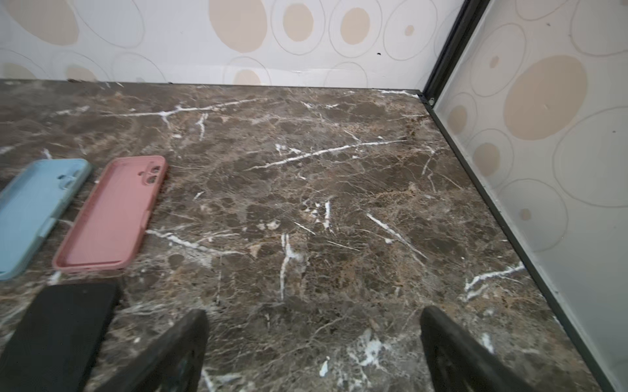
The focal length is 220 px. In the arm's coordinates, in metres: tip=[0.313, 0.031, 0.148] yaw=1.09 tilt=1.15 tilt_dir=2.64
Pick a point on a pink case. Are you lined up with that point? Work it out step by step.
Pink case: at (112, 214)
Where the gripper would land, going straight down: (304, 353)
Gap right in the picture ≈ -0.237 m
Gap up in the picture ≈ 0.132 m
Picture right, in the arm's axes = (cos(yaw), sin(yaw)) = (cos(1.09), sin(1.09)) = (0.462, 0.887)
Picture up, in the arm's axes = (-sin(yaw), cos(yaw)) = (-0.887, 0.462)
Move = gap right × picture right + gap up × picture up = -0.237 × (0.462, 0.887) + 0.132 × (-0.887, 0.462) = (-0.227, -0.149) m
Target = tip + move = (0.313, 0.031) + (-0.227, -0.149) = (0.086, -0.118) m
Length of the move = √((-0.227)² + (-0.149)²) = 0.272 m
Lined up (within 0.02 m)? 0.272 ≥ 0.02, so no
